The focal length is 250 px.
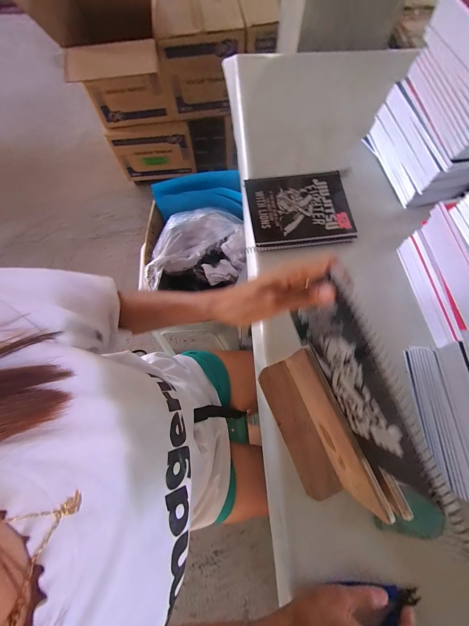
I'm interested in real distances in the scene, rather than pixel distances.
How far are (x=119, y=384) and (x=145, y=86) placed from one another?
1161 millimetres

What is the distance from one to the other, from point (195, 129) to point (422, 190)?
1308 mm

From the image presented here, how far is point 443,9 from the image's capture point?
0.34 meters

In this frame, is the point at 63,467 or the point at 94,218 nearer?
the point at 63,467

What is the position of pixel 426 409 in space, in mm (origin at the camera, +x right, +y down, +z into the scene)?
(290, 145, 371)

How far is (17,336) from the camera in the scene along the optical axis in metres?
0.17

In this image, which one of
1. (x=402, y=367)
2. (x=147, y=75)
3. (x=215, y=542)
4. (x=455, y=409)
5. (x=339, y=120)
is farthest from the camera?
(x=215, y=542)

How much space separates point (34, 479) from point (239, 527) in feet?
3.74

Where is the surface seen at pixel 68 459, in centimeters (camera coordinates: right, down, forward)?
(-11.6, 10.2, 17.2)

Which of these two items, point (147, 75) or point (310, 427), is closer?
point (310, 427)

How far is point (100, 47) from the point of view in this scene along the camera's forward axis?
819 millimetres

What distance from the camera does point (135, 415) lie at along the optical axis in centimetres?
23.8

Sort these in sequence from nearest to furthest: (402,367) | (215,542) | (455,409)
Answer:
(455,409) < (402,367) < (215,542)

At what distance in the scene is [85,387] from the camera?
0.682ft

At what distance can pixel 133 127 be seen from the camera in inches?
42.58

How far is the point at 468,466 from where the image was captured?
31.3 centimetres

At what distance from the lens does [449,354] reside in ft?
1.19

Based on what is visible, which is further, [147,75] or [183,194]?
[147,75]

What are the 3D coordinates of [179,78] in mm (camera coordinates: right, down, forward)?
(-205, -879, 923)

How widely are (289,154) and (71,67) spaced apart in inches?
33.40

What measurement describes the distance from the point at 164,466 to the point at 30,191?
1.94m

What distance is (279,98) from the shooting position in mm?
556

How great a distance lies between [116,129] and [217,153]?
0.55 meters
